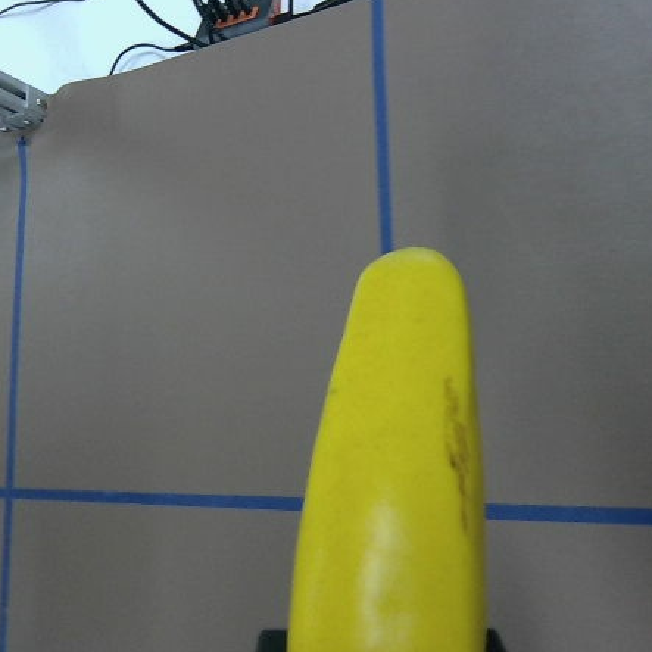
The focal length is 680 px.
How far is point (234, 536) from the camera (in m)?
0.53
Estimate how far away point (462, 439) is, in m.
0.15
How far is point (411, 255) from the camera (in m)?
0.20
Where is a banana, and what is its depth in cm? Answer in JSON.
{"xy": [401, 555], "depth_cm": 12.7}
